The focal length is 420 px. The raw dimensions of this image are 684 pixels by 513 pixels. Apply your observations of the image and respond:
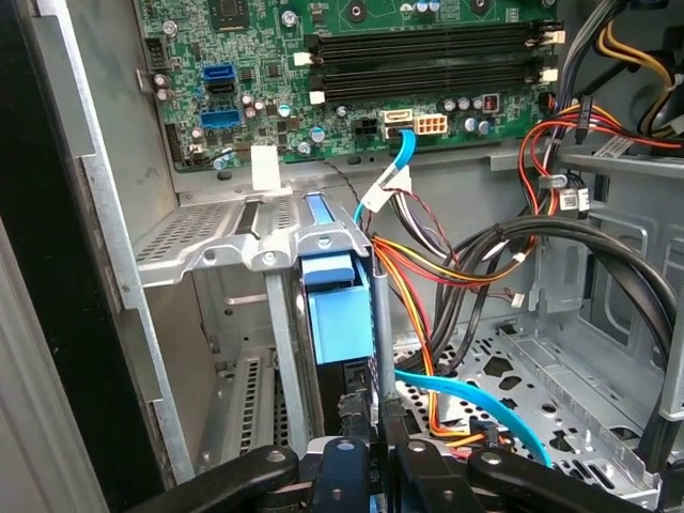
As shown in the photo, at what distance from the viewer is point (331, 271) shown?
13.7 centimetres

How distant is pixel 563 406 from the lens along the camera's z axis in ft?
0.82

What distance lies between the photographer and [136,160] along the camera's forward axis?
20.6cm

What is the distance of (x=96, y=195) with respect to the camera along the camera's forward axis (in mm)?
114

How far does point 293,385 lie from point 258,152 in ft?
0.40

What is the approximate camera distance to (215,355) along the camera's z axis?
311 mm

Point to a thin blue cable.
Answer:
(487, 402)

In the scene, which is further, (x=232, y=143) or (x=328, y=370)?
(x=232, y=143)

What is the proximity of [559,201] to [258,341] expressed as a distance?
0.747ft

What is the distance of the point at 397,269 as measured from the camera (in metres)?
0.25

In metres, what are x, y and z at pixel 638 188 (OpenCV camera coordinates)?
(0.156, -0.039, 0.220)

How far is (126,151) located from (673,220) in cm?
26.2

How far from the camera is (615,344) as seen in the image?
0.823 ft

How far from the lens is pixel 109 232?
11.7 centimetres

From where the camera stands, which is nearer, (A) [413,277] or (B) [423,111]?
(B) [423,111]

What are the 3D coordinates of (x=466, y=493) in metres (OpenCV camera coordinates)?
(0.026, 0.047, 0.086)

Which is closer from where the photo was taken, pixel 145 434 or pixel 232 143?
pixel 145 434

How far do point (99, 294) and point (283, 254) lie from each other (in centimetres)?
5.4
